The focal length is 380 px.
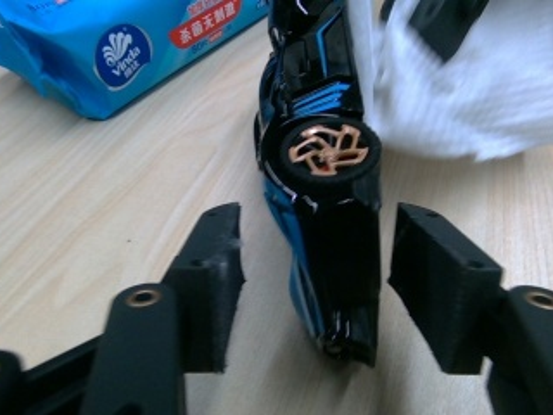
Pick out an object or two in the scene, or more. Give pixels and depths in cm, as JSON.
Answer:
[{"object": "toy car", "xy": [320, 173], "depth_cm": 7.9}, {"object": "blue wipes pack", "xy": [99, 52], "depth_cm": 19.4}]

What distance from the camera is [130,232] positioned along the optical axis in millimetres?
161

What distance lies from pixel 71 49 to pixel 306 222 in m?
0.171

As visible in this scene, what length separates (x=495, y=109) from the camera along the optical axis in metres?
0.127

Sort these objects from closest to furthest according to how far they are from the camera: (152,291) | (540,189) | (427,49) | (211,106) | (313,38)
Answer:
(152,291)
(313,38)
(427,49)
(540,189)
(211,106)

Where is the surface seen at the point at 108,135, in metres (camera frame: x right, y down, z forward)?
(-0.094, -0.040, 0.210)

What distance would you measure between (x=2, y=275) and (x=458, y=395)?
0.174m

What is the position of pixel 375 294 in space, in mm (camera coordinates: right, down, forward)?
(23, 20, 85)

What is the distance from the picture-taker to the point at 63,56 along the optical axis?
18.7 centimetres

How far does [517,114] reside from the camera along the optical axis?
127 mm

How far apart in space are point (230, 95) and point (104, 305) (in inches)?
5.22

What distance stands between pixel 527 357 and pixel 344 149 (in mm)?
52

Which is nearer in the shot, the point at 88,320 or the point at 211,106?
the point at 88,320

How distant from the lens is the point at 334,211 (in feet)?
0.257

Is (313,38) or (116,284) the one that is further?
(116,284)

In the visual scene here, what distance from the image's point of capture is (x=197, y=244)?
8.0 centimetres

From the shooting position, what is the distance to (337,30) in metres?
0.098

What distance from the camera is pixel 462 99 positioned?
12.5cm
